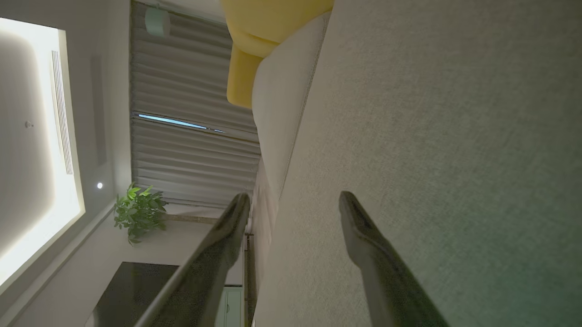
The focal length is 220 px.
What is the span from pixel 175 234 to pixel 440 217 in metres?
3.779

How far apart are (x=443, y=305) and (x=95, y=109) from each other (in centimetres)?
396.6

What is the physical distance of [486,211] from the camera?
0.328ft

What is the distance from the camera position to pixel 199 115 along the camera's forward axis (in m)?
3.489

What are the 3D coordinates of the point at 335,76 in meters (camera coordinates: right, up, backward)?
(0.053, 0.126, -0.267)

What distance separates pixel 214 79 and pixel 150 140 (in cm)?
141.0

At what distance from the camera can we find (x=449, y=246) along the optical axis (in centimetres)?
11.4

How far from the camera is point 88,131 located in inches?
110.64

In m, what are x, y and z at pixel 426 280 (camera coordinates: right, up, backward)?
(0.075, -0.055, -0.123)

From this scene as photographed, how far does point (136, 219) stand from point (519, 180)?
3.680m

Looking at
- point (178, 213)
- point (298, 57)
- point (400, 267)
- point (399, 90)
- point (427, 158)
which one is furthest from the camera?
point (178, 213)

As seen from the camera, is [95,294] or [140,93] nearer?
[95,294]

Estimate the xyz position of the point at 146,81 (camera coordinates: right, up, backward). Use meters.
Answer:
(-2.081, 1.443, -3.177)

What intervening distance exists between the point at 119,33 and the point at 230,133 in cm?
191.0

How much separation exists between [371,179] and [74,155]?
3387 mm

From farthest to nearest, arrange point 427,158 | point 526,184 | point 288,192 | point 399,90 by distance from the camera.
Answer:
1. point 288,192
2. point 399,90
3. point 427,158
4. point 526,184

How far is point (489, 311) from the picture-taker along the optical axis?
95 mm

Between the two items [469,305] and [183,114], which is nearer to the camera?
[469,305]

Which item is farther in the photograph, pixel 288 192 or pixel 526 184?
pixel 288 192

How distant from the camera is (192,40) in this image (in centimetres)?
306.2

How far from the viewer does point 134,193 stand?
3.138 meters

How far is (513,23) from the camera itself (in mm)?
95

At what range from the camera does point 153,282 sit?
2505 mm
